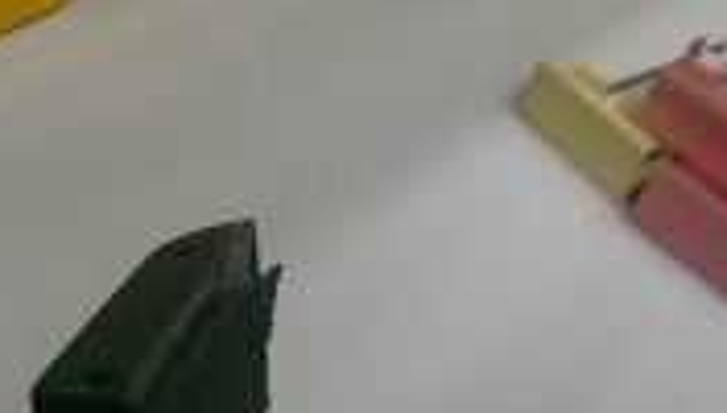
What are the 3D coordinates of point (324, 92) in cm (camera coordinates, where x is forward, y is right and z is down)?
(26.4, -1.0, -3.3)

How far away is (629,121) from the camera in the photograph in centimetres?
24.1

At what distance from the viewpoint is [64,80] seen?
0.26m

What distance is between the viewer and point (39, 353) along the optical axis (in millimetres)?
208

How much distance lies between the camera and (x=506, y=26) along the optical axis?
0.29 metres

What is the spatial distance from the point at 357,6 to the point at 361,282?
0.341ft

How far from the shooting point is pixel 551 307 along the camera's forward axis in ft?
0.73

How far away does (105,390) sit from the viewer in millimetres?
70

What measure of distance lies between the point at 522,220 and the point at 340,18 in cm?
9.1

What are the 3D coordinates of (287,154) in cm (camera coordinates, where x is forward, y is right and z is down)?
(24.9, -2.0, -1.4)

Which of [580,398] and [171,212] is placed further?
[171,212]

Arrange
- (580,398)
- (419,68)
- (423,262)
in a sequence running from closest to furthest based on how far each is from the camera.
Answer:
(580,398) → (423,262) → (419,68)

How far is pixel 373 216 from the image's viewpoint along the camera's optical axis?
237mm

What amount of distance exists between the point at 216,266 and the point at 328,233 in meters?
0.14

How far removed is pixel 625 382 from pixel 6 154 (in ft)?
0.55

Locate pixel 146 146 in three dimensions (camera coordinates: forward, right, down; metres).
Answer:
(0.247, -0.057, -0.016)

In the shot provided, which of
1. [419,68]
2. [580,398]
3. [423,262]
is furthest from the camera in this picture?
[419,68]

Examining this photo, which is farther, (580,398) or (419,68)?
(419,68)

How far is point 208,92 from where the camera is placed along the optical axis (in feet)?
0.86

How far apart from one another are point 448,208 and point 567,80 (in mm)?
50

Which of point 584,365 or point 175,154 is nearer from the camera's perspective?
point 584,365

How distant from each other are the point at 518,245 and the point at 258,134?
0.256 feet

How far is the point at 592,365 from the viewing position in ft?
0.70
